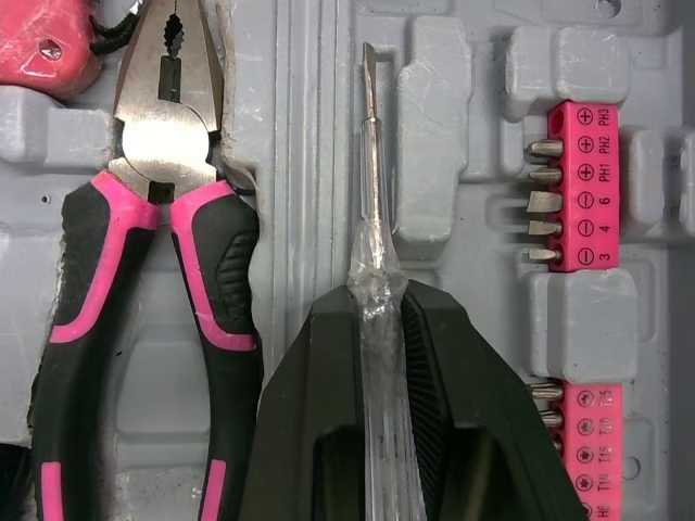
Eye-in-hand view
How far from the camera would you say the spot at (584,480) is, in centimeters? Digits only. 11.5
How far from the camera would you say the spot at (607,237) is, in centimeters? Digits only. 11.6
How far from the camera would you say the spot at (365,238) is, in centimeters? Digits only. 10.6
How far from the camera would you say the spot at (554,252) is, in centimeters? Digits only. 11.8
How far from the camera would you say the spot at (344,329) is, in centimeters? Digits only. 7.7
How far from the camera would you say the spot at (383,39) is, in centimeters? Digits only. 12.0
